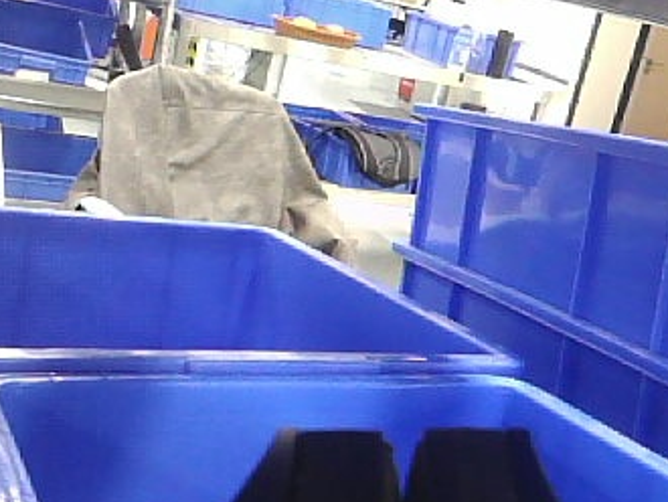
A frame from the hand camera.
* **depth of the point at (75, 476):** 49 cm.
* **camera range to the point at (312, 207):** 211 cm.
* **shallower of the point at (395, 345) and the point at (156, 335):** The point at (395, 345).
* **depth reading for the point at (229, 474):** 53 cm.
* **distance camera to the point at (509, 223):** 90 cm.
* **depth of the point at (195, 278):** 92 cm.
